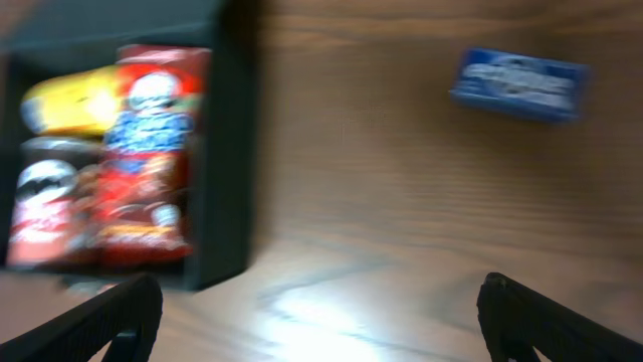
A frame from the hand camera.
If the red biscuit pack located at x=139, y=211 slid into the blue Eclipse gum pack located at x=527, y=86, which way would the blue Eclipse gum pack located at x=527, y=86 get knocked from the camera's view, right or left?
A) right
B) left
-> A
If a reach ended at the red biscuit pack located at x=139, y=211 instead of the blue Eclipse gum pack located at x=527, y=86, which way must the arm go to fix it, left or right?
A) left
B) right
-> B
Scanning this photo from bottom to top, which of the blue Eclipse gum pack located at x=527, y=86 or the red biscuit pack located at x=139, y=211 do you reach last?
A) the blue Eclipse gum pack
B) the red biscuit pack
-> A
